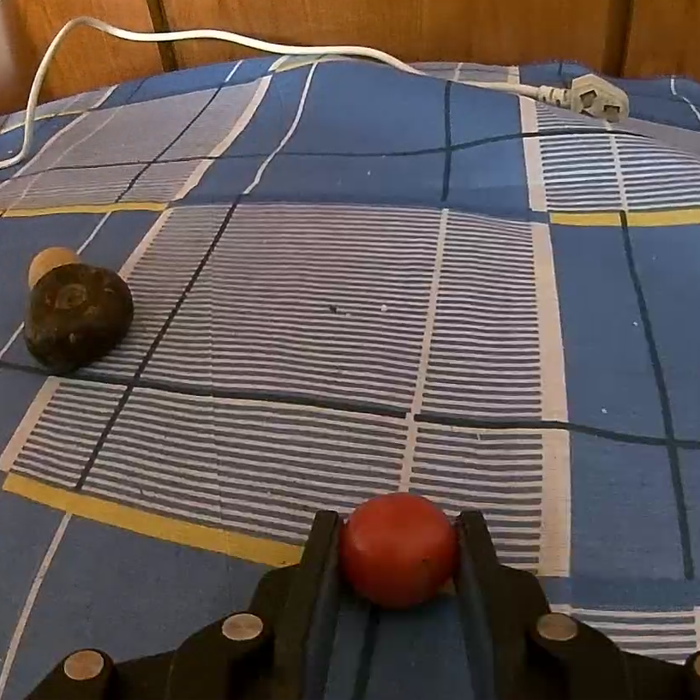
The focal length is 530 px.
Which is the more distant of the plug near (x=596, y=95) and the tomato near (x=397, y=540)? The plug
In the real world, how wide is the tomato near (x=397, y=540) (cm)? 2.5 centimeters
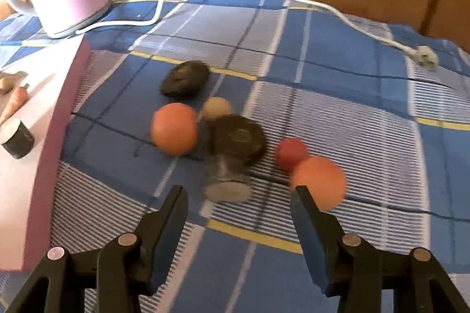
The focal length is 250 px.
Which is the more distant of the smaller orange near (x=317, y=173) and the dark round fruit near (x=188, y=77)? The dark round fruit
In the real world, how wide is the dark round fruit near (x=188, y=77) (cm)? 4.3 centimeters
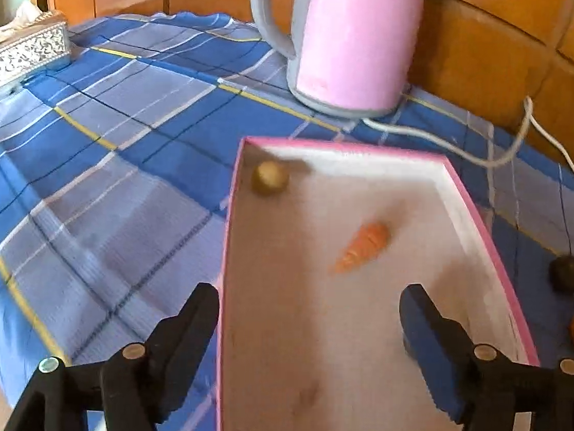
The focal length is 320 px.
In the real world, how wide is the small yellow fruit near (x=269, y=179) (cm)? 2.7 centimeters
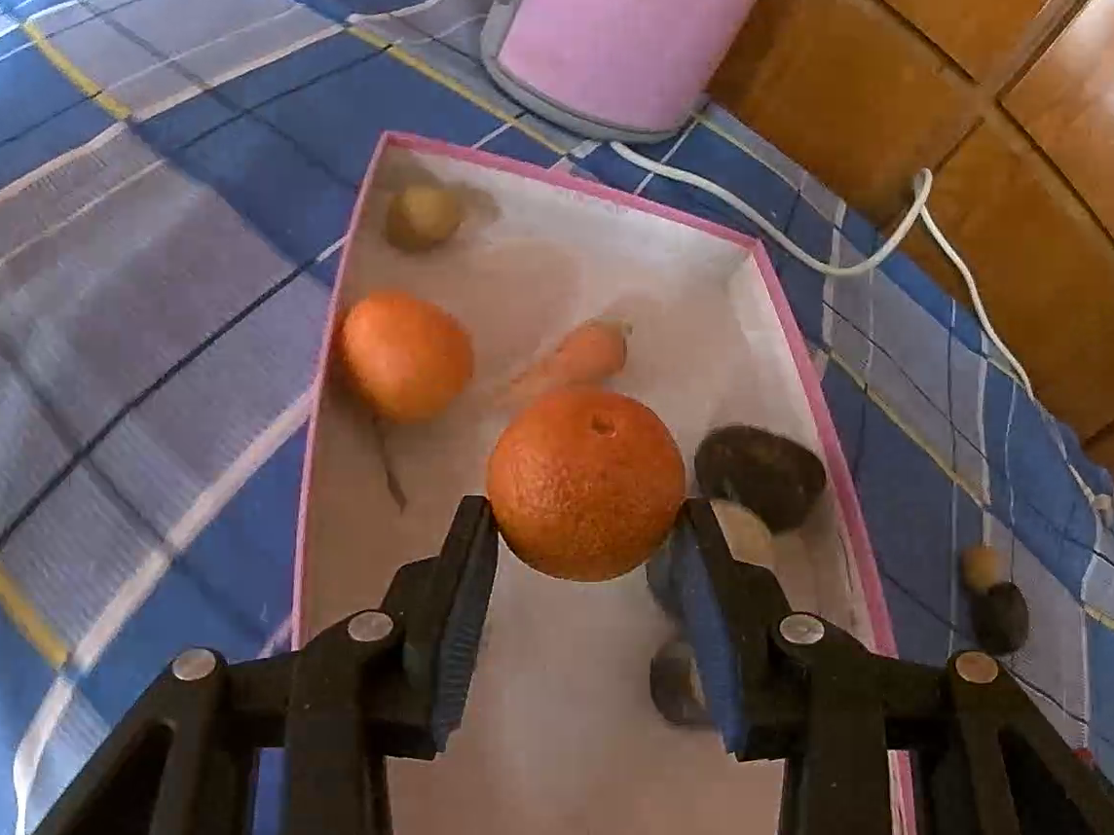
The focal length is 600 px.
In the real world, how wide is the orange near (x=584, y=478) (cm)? 3.8 centimeters
